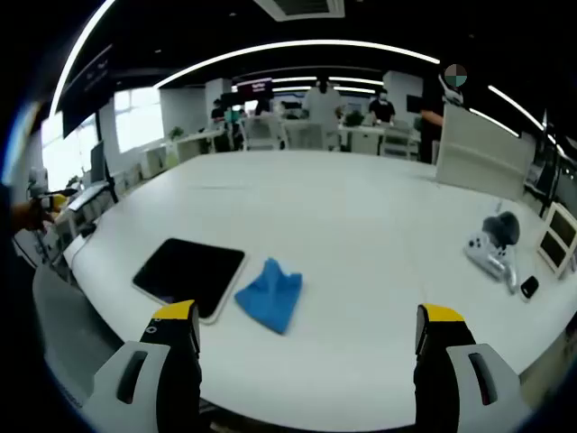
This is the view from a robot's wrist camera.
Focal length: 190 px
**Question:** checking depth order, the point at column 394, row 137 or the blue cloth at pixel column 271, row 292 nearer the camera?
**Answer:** blue cloth at pixel column 271, row 292

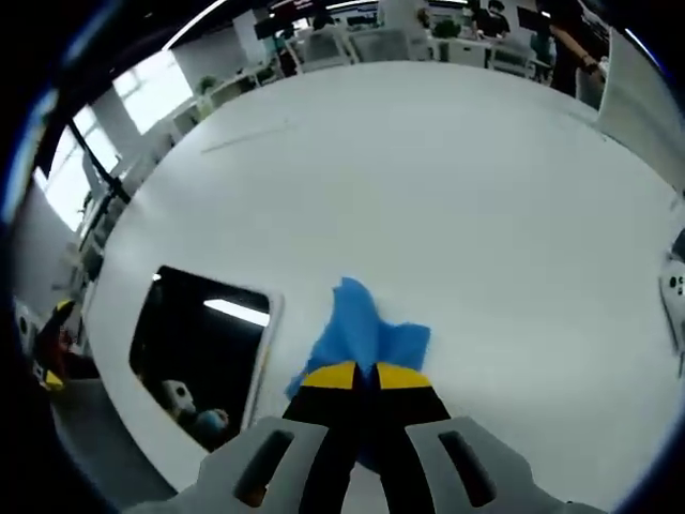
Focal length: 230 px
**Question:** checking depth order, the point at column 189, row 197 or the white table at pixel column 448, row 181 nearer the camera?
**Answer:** white table at pixel column 448, row 181

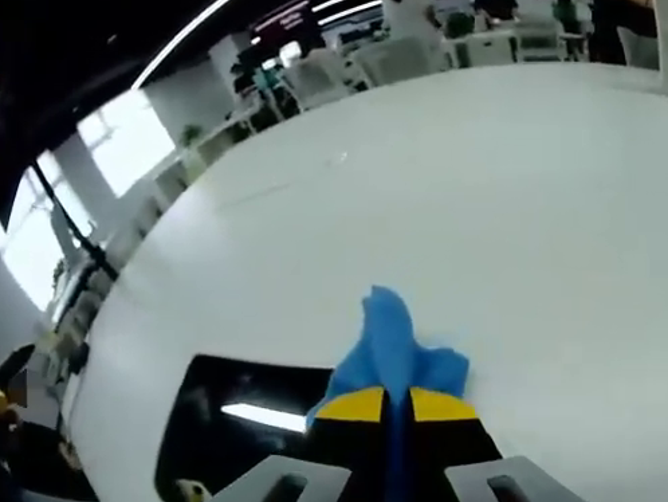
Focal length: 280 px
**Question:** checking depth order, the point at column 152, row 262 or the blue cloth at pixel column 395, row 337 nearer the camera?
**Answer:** blue cloth at pixel column 395, row 337

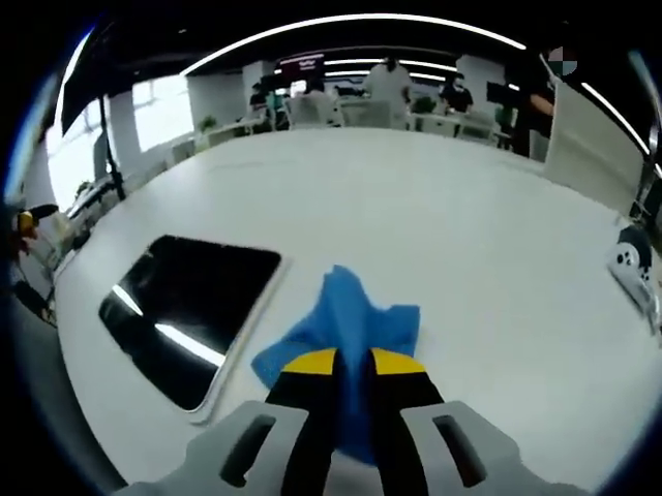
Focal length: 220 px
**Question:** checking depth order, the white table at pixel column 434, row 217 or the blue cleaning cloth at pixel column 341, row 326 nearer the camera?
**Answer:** blue cleaning cloth

